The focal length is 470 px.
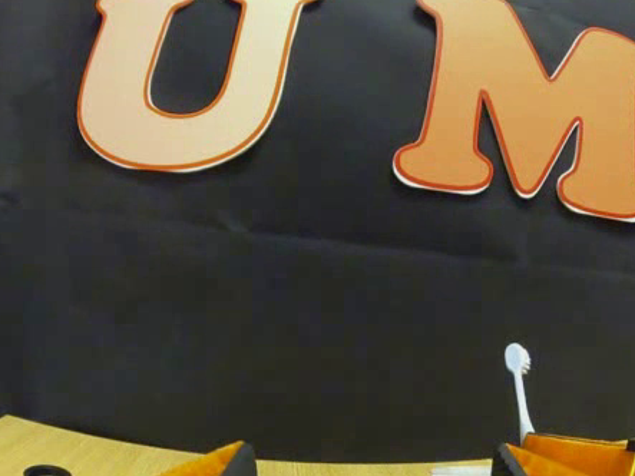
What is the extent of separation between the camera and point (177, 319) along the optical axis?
0.545 metres

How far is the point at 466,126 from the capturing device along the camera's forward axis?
0.569 meters

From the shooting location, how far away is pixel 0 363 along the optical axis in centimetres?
53.2

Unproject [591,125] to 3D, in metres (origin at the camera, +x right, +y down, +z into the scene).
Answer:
(0.398, -0.195, 0.571)

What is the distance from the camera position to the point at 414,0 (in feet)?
1.942

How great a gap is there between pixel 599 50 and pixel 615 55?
1.31 inches

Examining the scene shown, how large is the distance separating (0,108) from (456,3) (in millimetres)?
724

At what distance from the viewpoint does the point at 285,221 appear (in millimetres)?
559

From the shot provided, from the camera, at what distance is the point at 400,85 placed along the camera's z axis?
58.2cm

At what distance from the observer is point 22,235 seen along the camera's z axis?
0.551 metres

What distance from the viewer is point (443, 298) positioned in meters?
0.553

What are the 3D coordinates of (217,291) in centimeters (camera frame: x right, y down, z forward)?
(-12.4, 7.4, 55.0)

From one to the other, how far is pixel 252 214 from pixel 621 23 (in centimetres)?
72.6

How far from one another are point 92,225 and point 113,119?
0.531 feet

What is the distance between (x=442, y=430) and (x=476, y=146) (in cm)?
43.4

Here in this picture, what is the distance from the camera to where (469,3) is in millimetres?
596

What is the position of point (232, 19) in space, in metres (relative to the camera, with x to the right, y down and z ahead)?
(-0.129, -0.355, 0.584)

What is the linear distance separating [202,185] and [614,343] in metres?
0.623
